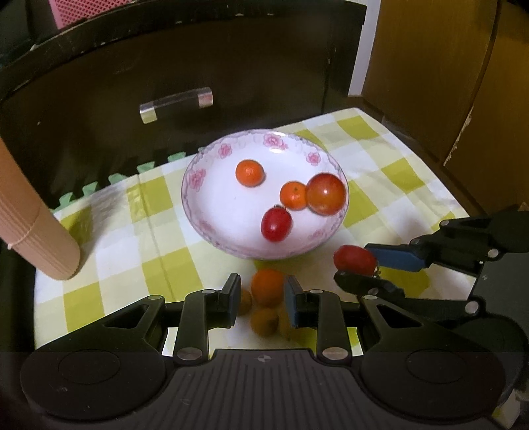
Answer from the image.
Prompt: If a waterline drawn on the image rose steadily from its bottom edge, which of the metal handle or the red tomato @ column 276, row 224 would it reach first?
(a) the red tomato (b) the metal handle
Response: a

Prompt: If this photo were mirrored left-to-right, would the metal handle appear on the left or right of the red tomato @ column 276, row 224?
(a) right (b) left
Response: a

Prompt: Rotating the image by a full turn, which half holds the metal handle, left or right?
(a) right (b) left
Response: b

